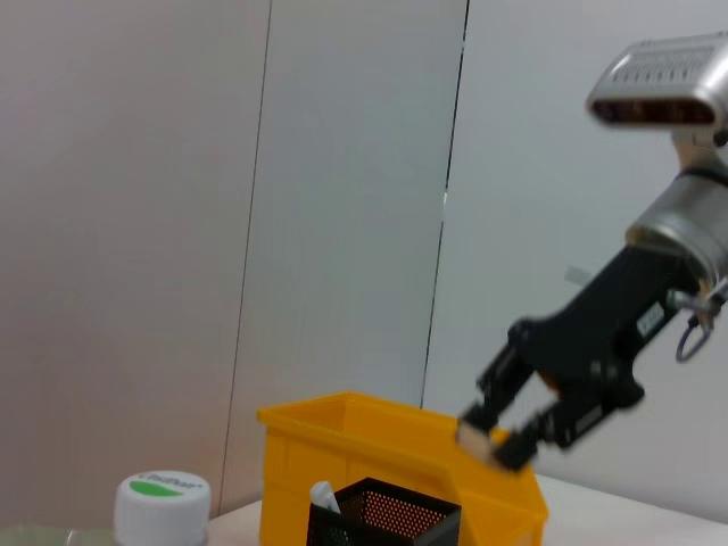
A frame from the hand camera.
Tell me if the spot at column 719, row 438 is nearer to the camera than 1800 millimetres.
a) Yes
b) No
a
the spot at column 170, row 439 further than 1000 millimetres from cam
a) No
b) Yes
a
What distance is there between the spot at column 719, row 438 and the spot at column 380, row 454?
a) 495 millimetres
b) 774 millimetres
a
